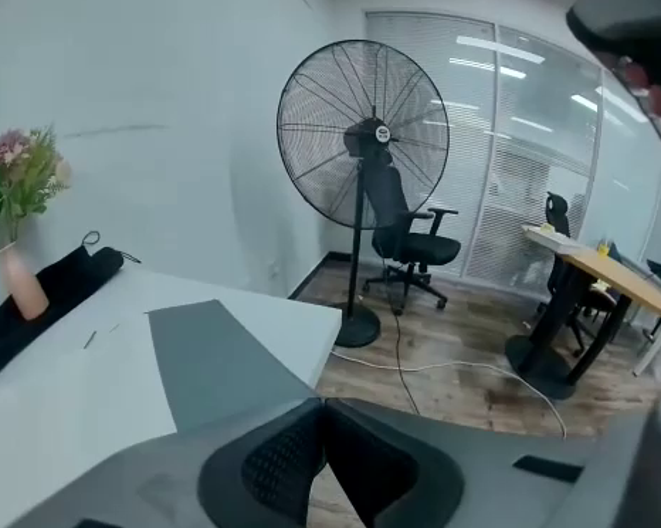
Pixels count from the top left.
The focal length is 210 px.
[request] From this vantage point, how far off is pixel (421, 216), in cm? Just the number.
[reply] 115.4
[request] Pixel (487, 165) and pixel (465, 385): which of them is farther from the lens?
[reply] pixel (487, 165)
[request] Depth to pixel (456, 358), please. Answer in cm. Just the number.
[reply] 104.6
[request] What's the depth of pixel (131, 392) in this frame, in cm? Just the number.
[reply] 10.9
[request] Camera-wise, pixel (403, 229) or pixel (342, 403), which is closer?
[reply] pixel (342, 403)
